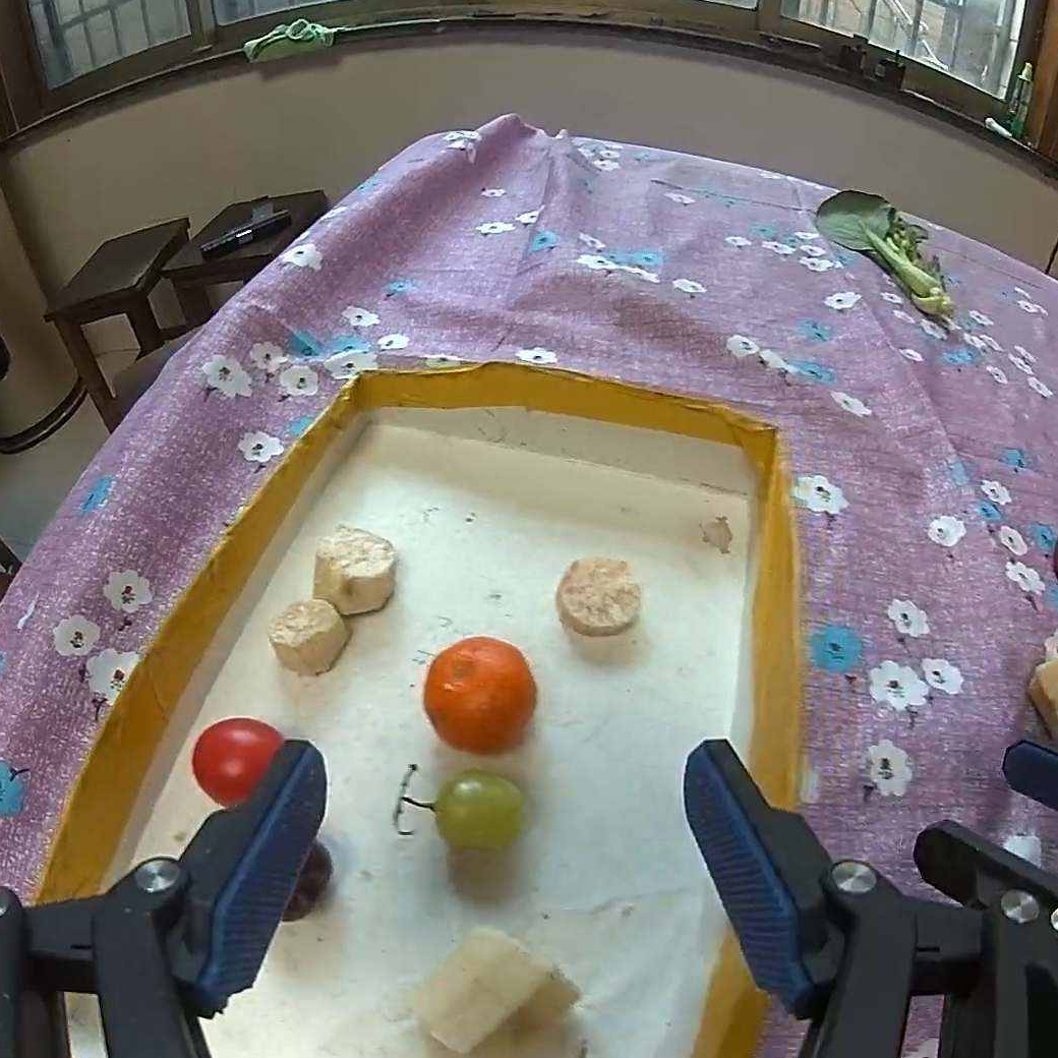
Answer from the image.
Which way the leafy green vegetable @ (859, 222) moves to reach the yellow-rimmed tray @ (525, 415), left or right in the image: left.
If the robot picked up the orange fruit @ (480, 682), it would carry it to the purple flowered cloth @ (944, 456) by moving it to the right in the frame.
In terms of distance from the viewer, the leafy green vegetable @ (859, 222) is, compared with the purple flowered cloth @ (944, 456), farther.
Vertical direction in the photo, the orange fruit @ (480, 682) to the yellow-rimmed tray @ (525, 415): up.
